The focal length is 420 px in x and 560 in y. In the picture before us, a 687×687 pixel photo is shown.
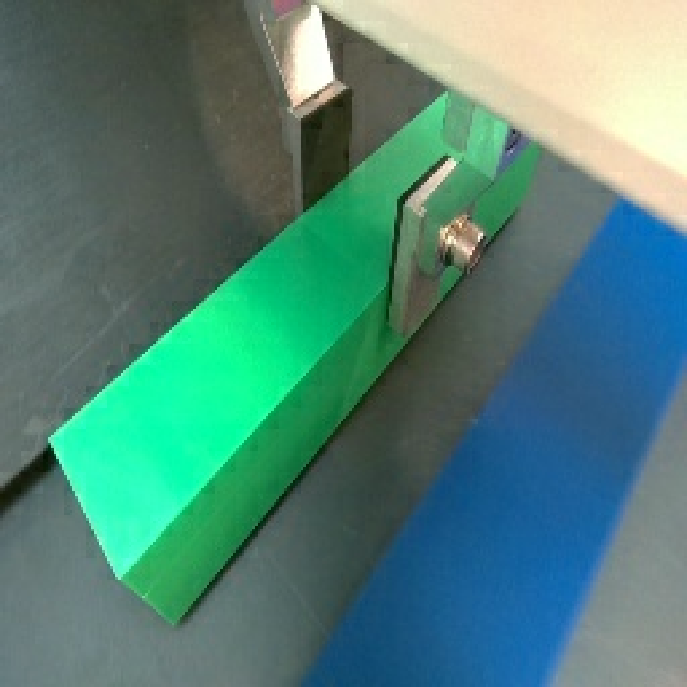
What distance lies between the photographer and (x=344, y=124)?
0.455 feet

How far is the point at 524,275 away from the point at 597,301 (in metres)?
0.058

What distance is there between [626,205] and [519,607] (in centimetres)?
12.3

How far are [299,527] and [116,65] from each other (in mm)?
140

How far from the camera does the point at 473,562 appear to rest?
0.314 ft

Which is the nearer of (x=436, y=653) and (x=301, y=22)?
(x=436, y=653)

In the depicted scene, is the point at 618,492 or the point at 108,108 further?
the point at 108,108

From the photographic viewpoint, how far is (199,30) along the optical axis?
168 mm

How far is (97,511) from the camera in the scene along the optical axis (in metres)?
0.095

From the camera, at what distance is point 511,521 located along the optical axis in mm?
100

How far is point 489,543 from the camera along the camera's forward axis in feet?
0.320

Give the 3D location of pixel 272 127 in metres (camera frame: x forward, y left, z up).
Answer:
(0.185, 0.028, 0.073)

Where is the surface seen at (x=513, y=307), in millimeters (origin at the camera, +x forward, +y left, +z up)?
(179, -76, 13)

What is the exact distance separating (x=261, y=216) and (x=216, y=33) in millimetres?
58

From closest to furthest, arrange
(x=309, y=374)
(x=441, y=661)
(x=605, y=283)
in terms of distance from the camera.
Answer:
(x=441, y=661) → (x=309, y=374) → (x=605, y=283)

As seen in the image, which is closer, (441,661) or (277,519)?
(441,661)

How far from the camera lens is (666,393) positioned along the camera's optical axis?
115 mm

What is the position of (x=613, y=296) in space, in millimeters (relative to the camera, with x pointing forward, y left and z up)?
(132, -88, 12)

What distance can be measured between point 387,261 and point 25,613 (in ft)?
0.447

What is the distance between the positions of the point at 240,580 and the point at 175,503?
4.5 centimetres

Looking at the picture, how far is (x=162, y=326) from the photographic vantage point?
161 millimetres

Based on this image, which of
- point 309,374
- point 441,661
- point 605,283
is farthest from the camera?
point 605,283

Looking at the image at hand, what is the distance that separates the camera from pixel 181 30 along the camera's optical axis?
0.538 ft
